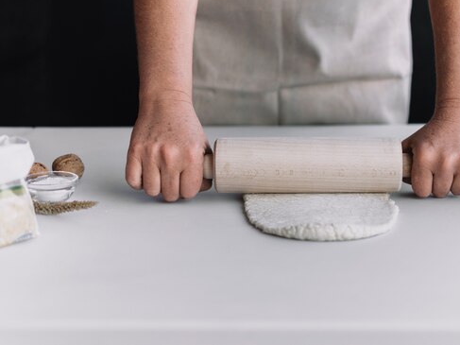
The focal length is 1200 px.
**What is the longest measurement of the raw dough at 321,215?**
0.15 metres.

**What would a ruler say the small white bowl at 51,185 is, lengthwise?**
0.05 metres.

**Straight-line distance, the raw dough at 321,215 to the rolling pin at 307,165?**
0.08 metres.

